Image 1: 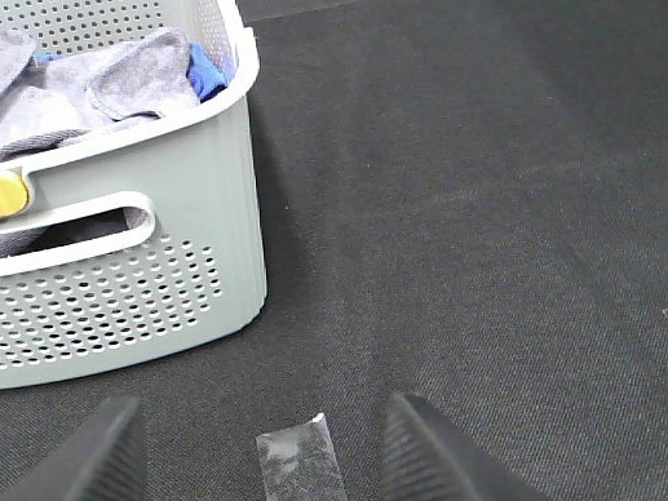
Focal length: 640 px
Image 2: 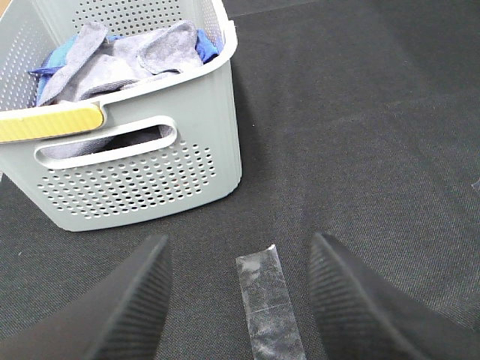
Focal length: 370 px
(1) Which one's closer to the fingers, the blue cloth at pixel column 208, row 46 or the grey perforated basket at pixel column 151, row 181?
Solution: The grey perforated basket
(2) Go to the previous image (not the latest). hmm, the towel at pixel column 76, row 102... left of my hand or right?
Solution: Left
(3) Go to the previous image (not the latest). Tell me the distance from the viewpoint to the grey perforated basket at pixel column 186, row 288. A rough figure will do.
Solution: 385 mm
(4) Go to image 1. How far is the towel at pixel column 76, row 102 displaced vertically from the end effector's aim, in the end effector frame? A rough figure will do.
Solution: Up: 19 mm
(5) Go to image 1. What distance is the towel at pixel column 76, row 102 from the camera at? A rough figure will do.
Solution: 510 mm
